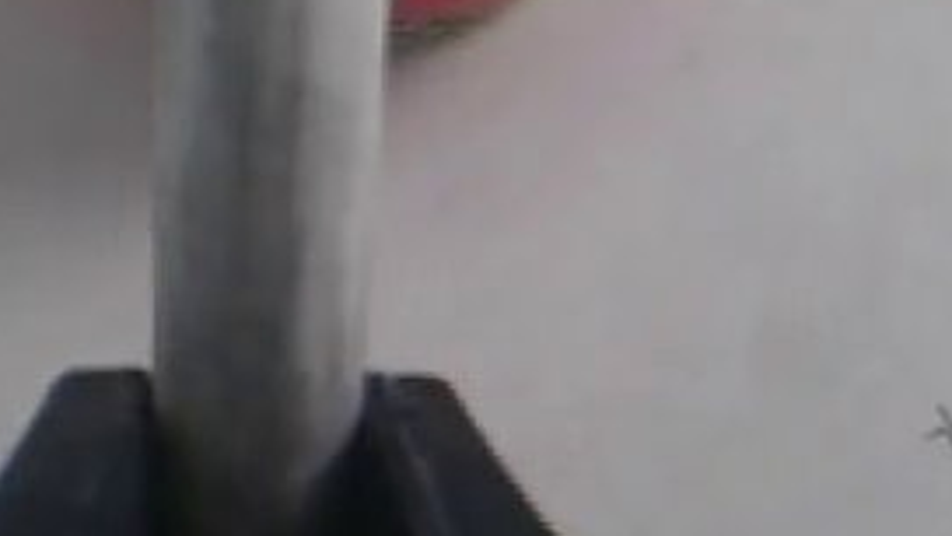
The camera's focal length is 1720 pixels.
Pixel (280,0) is 26.3 cm above the work surface.
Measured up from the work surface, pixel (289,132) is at 25.9 cm.
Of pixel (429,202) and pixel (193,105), pixel (429,202) is lower.
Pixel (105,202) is 0.0 cm above the work surface.
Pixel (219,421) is 24.8 cm above the work surface.
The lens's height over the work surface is 34.9 cm.
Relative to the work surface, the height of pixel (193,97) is 26.0 cm.
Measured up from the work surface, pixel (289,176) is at 25.7 cm.
